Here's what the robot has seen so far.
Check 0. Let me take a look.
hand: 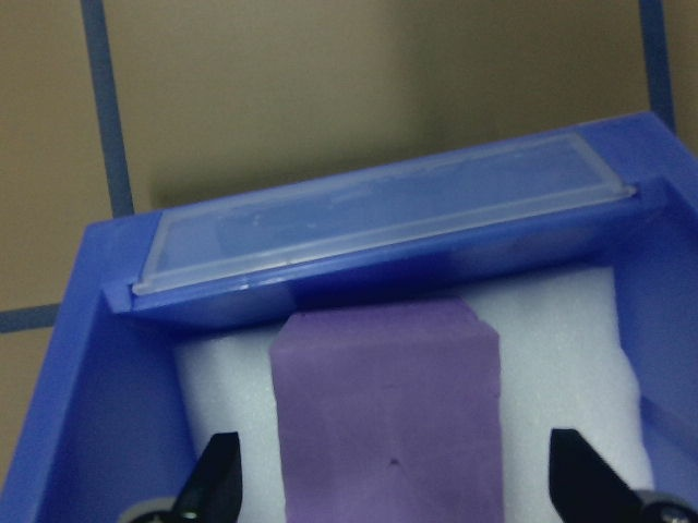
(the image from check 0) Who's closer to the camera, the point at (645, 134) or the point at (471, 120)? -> point at (645, 134)
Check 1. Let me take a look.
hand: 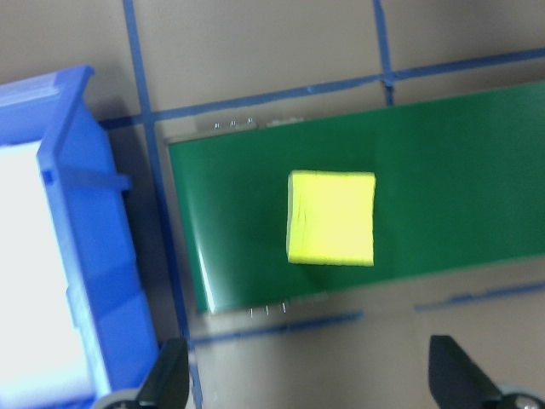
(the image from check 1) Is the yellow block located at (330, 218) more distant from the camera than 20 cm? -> yes
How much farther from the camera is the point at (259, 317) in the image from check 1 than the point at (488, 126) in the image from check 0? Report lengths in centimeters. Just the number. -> 18
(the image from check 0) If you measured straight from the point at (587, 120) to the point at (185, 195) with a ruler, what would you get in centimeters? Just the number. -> 18
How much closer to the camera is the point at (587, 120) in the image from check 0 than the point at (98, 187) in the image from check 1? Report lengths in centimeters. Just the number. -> 11
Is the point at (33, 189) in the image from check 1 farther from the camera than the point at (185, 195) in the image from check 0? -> yes
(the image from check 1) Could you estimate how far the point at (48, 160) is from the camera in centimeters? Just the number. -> 26
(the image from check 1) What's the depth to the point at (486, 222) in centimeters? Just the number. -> 32
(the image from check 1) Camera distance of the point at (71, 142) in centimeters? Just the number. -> 31
